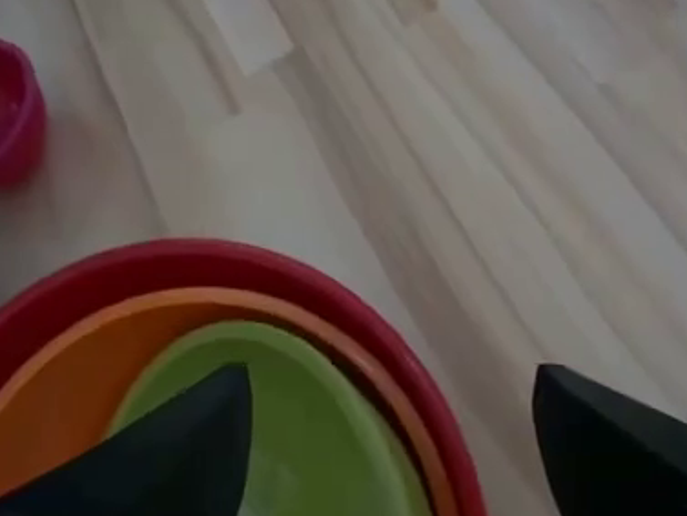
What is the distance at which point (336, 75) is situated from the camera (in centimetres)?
40.1

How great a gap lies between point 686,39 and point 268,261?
0.952ft

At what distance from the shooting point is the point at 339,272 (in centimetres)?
34.9

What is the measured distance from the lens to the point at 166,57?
44.0 cm

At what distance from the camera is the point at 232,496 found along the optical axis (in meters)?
0.09

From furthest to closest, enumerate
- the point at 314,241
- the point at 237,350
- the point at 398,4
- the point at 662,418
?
the point at 398,4 → the point at 314,241 → the point at 237,350 → the point at 662,418

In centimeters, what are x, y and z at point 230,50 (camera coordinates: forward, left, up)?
(42.9, 8.1, 14.8)

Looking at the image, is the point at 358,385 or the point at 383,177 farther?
the point at 383,177

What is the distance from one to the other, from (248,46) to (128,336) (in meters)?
0.25

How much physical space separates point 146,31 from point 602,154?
1.105 ft

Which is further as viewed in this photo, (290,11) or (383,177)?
(290,11)

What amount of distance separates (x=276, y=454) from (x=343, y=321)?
6.9 cm

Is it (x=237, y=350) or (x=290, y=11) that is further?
(x=290, y=11)

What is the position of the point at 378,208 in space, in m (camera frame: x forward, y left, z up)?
(0.359, -0.021, 0.029)

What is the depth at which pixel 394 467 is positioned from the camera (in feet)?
0.70

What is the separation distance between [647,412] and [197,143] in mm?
365

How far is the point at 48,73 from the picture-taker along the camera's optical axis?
0.46 m

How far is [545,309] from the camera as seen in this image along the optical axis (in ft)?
1.04

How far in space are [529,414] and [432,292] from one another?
83 millimetres

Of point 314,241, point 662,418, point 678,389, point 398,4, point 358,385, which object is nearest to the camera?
point 662,418

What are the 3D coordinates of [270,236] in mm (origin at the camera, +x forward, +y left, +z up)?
(368, 45, 13)

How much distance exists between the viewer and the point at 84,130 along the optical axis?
431 millimetres

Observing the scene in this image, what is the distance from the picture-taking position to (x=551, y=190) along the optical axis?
340 millimetres
